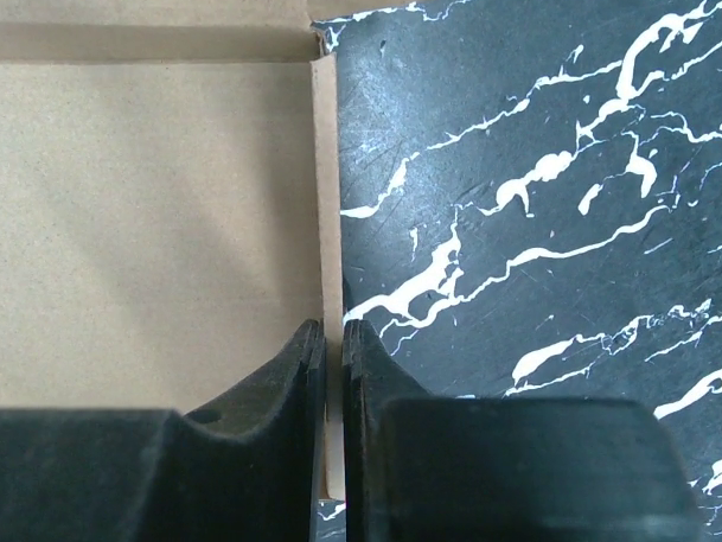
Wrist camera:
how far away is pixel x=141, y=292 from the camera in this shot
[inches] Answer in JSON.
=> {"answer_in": 5.7}
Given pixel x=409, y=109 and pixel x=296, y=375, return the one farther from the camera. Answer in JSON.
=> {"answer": "pixel x=409, y=109"}
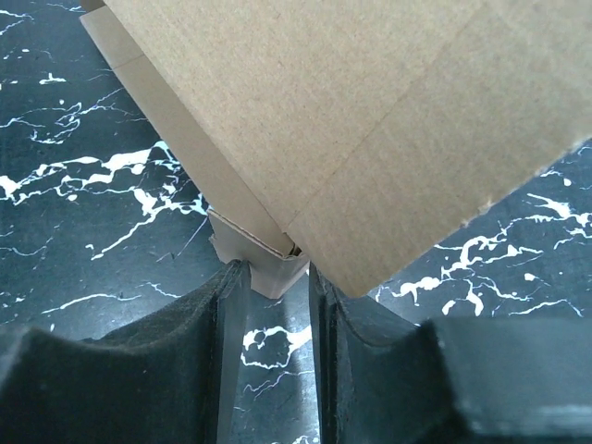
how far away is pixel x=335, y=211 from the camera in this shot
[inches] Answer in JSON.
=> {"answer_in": 3.6}
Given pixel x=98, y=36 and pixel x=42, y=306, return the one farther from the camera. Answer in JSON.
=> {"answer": "pixel x=98, y=36"}
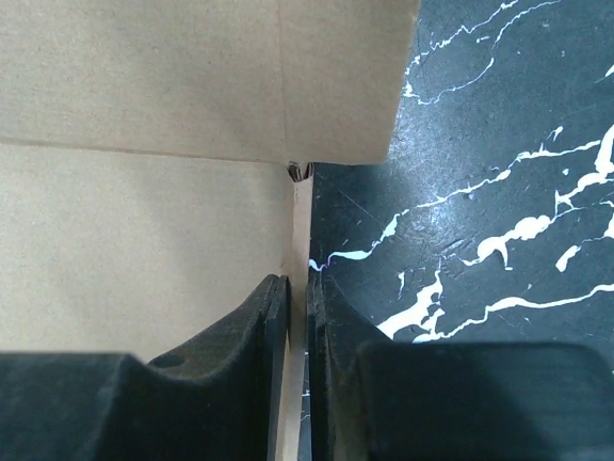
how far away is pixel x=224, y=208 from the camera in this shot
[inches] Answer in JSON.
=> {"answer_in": 6.1}
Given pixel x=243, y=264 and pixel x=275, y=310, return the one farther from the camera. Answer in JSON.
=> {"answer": "pixel x=243, y=264"}
